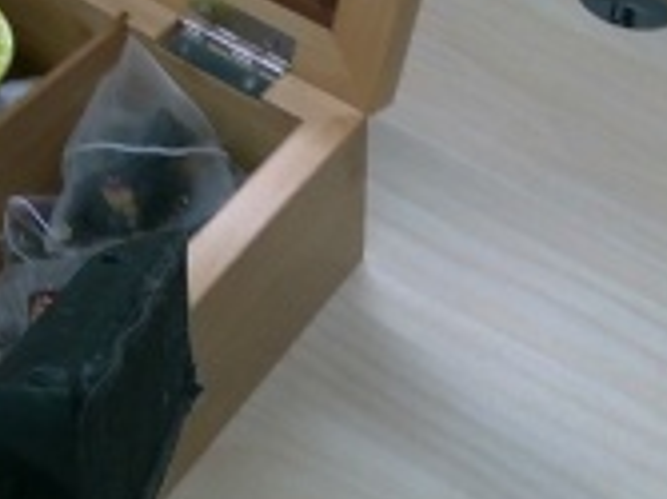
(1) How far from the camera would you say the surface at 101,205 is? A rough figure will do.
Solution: 23 cm.
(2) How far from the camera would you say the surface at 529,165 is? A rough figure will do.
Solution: 32 cm.
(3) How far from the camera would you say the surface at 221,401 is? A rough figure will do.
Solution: 25 cm.
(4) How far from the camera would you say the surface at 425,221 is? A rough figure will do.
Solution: 31 cm.
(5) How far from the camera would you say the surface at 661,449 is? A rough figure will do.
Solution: 26 cm.
